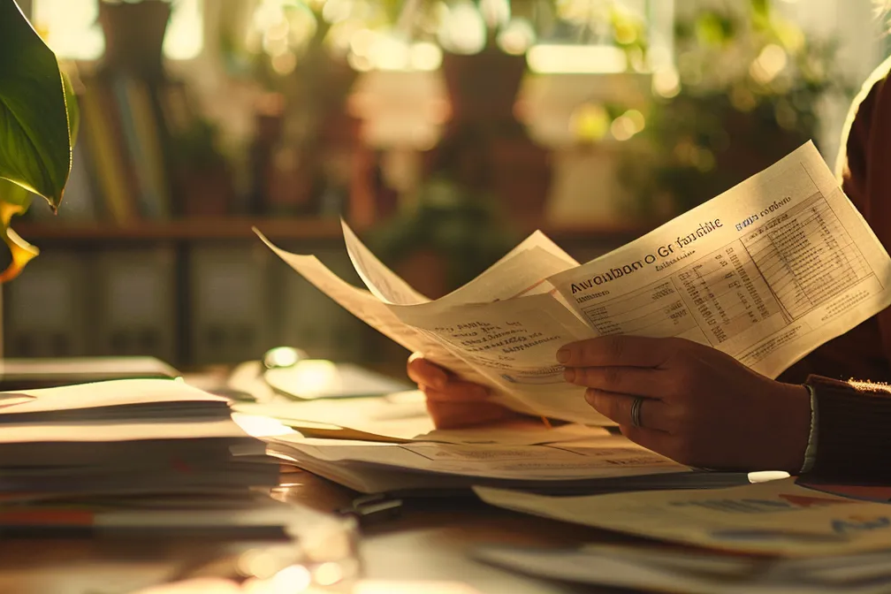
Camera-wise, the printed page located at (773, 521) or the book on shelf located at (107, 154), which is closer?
the printed page
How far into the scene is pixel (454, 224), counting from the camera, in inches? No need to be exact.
93 inches
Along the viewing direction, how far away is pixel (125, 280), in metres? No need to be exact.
2.49 metres
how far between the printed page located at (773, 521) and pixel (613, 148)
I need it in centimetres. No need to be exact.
199 centimetres
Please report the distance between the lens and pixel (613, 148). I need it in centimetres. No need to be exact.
267 centimetres
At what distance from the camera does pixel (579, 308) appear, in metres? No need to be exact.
0.86 metres
